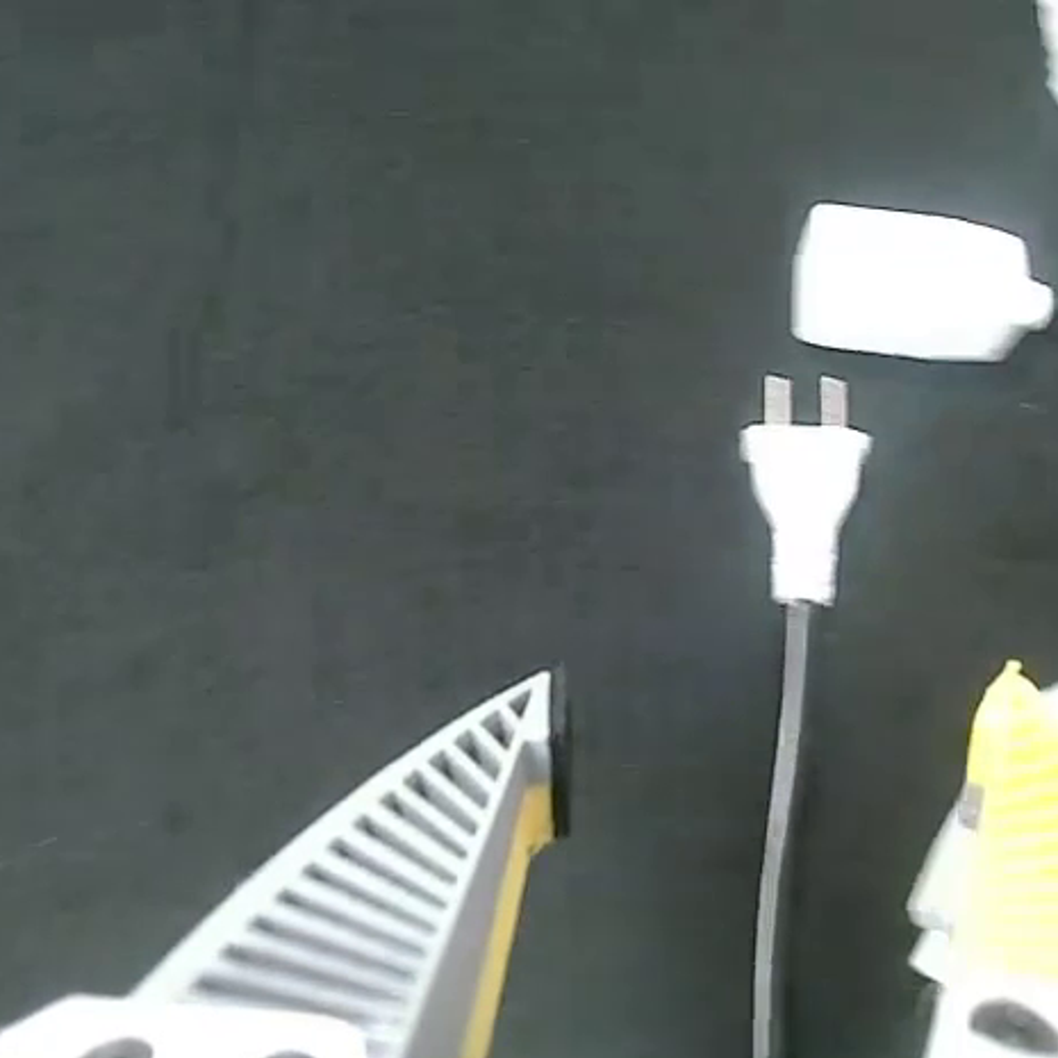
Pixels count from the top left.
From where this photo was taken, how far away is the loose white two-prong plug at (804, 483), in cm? 22.3 cm
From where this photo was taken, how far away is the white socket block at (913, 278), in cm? 24.0 cm
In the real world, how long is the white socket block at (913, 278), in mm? 62 mm
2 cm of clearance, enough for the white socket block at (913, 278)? nope
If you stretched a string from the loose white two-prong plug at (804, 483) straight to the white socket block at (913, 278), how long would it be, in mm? 58 mm
